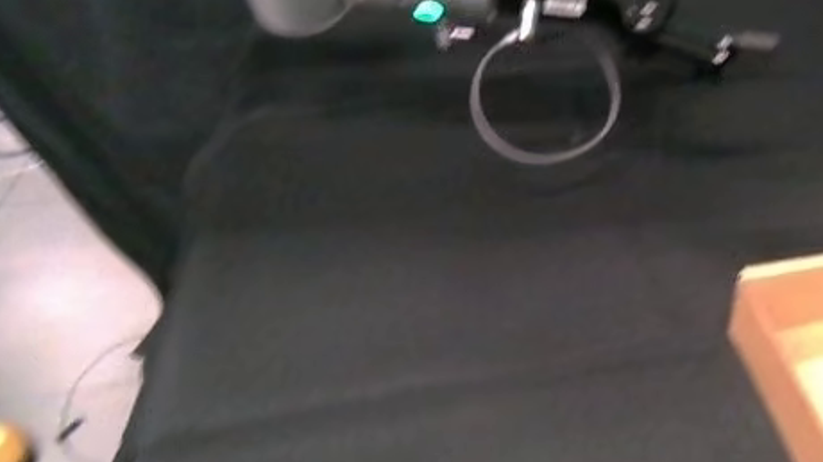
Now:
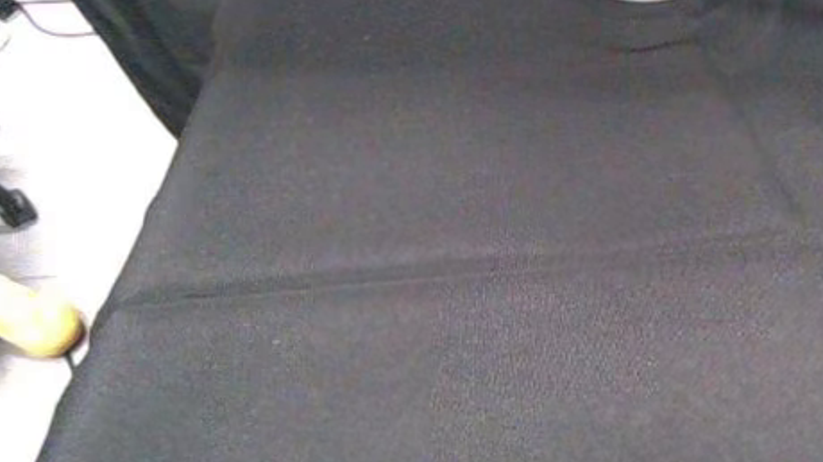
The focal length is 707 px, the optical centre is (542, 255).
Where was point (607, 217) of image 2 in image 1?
[533, 342]
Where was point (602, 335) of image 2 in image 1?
[534, 442]
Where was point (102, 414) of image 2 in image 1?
out of view
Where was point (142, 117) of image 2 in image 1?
[84, 233]
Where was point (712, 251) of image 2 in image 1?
[617, 364]
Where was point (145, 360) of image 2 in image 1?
out of view
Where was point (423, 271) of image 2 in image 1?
[389, 401]
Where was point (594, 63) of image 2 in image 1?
[516, 207]
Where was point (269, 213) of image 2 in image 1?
[258, 362]
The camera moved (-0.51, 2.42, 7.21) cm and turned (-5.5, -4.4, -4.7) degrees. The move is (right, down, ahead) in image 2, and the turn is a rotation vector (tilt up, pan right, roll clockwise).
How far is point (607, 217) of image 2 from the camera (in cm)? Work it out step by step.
In image 1: (533, 342)
Lens distortion: small
Corrected for the turn = (533, 342) rotated by (5.5, 4.4, 4.7) degrees = (583, 275)
Disparity in y = 275 − 217 = 58 px
Pixels from centre = 275 − 255 = 20 px
Depth = (focal length × move down − pixels from centre × move ahead) ÷ disparity = (707 × 2.42 − 20 × 7.21) ÷ 58 = (1710.94 − 144.2) ÷ 58 = 1566.74 ÷ 58 = 27.0 cm
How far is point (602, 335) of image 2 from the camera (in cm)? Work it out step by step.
In image 1: (534, 442)
Lens distortion: small
Corrected for the turn = (534, 442) rotated by (5.5, 4.4, 4.7) degrees = (576, 372)
Disparity in y = 372 − 335 = 37 px
Pixels from centre = 372 − 255 = 117 px
Depth = (focal length × move down − pixels from centre × move ahead) ÷ disparity = (707 × 2.42 − 117 × 7.21) ÷ 37 = (1710.94 − 843.57) ÷ 37 = 867.37 ÷ 37 = 23.4 cm
